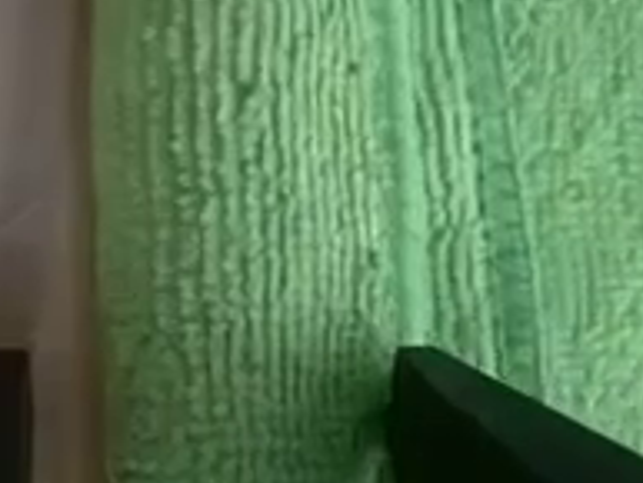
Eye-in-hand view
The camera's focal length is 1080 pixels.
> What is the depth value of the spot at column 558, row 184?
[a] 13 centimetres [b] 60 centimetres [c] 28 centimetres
a
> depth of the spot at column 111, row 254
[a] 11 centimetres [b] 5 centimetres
a
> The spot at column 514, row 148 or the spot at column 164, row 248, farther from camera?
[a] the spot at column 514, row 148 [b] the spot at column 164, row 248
a
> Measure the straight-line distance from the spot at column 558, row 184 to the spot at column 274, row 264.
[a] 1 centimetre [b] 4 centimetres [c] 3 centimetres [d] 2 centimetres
b
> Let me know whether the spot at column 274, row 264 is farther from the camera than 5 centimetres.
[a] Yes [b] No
a
